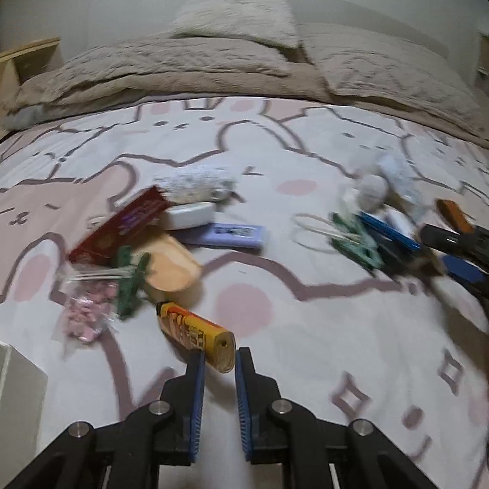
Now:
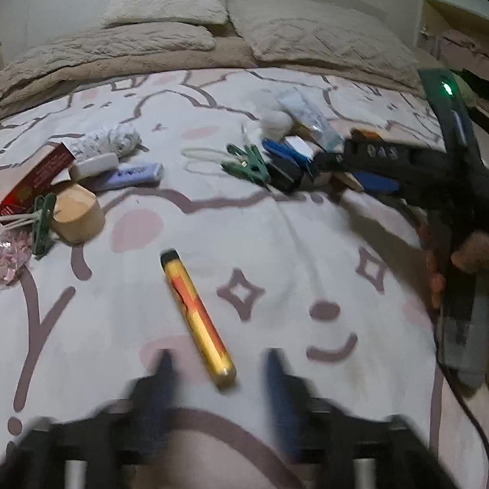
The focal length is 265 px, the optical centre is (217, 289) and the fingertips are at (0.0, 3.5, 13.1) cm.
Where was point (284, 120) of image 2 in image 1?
[381, 188]
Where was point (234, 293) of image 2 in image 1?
[344, 399]
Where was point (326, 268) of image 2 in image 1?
[420, 374]
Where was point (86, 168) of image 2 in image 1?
[182, 219]
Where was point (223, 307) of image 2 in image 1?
[334, 414]
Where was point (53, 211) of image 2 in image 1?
[146, 271]
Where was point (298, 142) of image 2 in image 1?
[397, 218]
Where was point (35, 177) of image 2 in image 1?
[121, 223]
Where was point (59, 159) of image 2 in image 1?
[152, 206]
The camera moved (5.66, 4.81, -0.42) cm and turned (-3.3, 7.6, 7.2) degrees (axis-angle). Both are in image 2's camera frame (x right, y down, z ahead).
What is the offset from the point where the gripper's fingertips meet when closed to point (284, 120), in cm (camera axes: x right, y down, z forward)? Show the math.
Match in image 1: (381, 188)
Lens distortion: too large to triangulate
Depth ≈ 25.1 cm
Right of the camera ≈ 7.7 cm
Down from the camera ≈ -19.4 cm
From the fingertips = (right, down, depth) − fingertips = (7.7, -19.4, 25.1) − (0.0, 3.5, 13.1) = (7.7, -22.9, 12.0) cm
Would the fingertips close on that exact spot? no
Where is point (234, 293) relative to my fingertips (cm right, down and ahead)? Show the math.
Match in image 1: (344, 399)
Lens distortion: too large to triangulate
Depth ≈ 15.7 cm
Right of the camera = (x − centre x) × depth / focal length = (234 − 217) × 15.7 / 265 = 1.0 cm
Down from the camera = (y − centre y) × depth / focal length = (293 − 289) × 15.7 / 265 = 0.2 cm
From the fingertips = (right, down, depth) − fingertips = (1.0, 0.2, 15.7) − (0.0, 3.5, 13.1) = (1.0, -3.3, 2.6) cm
Would the fingertips close on that exact spot? no
